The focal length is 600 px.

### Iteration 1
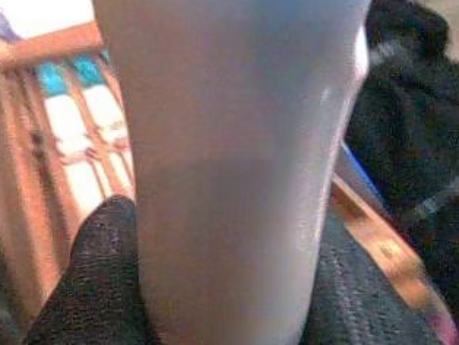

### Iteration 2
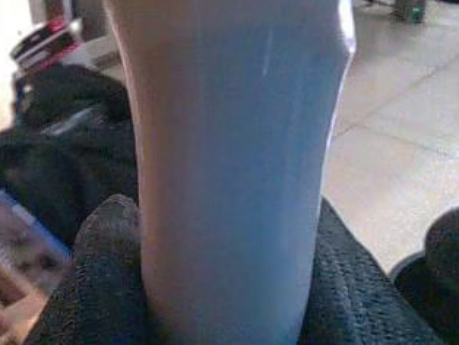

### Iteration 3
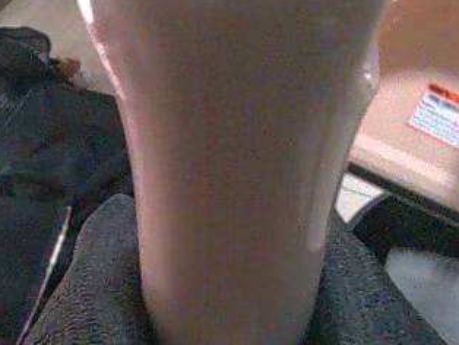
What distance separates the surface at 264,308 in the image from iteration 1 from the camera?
Depth: 6.2 cm.
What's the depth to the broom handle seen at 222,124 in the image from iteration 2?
That's 5.7 cm.
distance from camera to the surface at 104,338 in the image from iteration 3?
Roughly 6.0 cm from the viewpoint.
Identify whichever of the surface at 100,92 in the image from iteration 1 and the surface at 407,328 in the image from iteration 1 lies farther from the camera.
The surface at 100,92 in the image from iteration 1.
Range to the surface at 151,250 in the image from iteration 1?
Somewhere near 6.2 cm.
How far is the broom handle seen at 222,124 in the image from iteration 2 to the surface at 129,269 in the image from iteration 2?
My estimate is 2.4 cm.
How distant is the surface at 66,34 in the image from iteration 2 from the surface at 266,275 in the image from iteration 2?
I get 109.7 cm.
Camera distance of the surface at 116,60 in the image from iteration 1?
It's roughly 5.8 cm from the lens.
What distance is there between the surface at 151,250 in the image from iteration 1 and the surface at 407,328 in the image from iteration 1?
It comes to 2.8 cm.
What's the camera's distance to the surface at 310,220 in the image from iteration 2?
6.2 cm from the camera.
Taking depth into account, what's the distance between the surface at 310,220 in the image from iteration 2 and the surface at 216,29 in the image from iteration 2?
~2.2 cm
